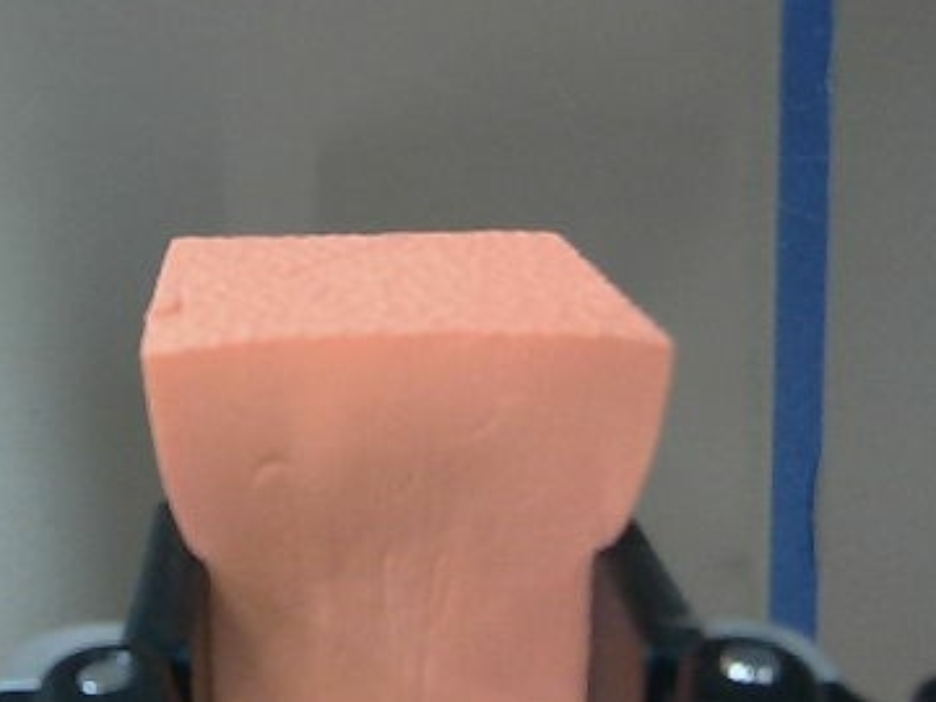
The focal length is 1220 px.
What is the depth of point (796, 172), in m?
0.24
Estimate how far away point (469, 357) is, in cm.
13.5
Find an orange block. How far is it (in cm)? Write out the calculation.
Pixel: (406, 422)
Endpoints: (189, 544), (618, 534)
Size in pixels = √((618 - 189)² + (544 - 534)²) = 429 px
Actual size ≈ 4.9 cm
Distance = focal length · actual size / size in pixels = 1220 · 4.9 / 429 = 13.9 cm
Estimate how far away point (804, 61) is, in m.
0.24
